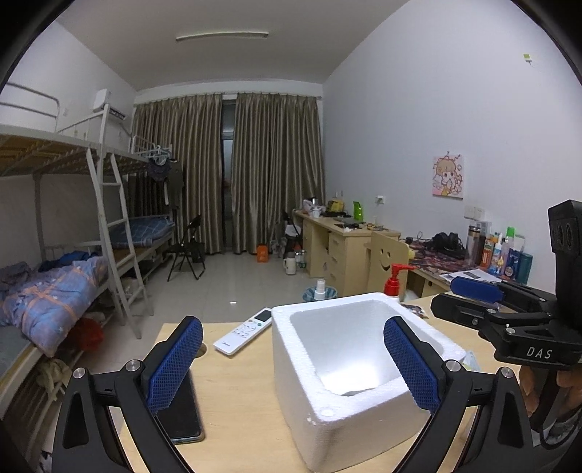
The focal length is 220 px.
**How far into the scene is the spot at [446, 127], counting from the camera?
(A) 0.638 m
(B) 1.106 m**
B

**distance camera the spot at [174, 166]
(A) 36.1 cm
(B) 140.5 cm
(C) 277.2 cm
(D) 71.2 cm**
C

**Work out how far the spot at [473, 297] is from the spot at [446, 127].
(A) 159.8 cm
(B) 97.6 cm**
A

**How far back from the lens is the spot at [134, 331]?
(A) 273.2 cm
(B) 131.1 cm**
B

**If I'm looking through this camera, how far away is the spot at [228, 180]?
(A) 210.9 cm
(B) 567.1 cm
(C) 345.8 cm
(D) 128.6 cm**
C

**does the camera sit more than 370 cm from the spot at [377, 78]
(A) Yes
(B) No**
B

